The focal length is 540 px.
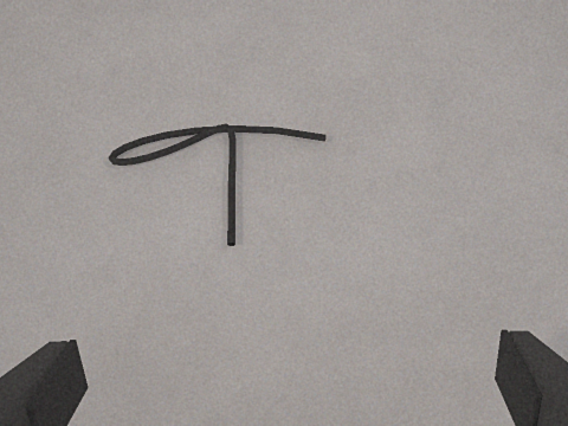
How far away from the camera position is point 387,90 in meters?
0.382

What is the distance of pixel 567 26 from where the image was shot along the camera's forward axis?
406mm

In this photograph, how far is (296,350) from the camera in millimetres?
288

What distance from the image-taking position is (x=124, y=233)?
1.097 feet

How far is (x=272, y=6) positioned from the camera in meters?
0.440

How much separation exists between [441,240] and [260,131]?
14.0 centimetres

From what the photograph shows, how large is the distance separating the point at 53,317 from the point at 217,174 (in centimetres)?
12.7

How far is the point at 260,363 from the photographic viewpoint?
0.285 meters

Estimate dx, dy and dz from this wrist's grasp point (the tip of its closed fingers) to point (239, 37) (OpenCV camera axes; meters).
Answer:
(-0.036, -0.175, 0.280)

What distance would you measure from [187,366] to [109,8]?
31.0 centimetres

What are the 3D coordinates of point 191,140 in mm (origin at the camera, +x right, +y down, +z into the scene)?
(-62, -49, 364)

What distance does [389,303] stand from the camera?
0.976ft

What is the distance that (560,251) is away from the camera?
0.306 meters

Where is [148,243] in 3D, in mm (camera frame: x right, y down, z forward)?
(-81, 18, 330)

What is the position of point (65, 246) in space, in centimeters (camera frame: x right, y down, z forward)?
(-13.1, 2.0, 33.2)

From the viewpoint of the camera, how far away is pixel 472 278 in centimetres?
30.2

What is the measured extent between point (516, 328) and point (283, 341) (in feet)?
0.414

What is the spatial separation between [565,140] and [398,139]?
111mm

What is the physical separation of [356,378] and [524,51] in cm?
27.7
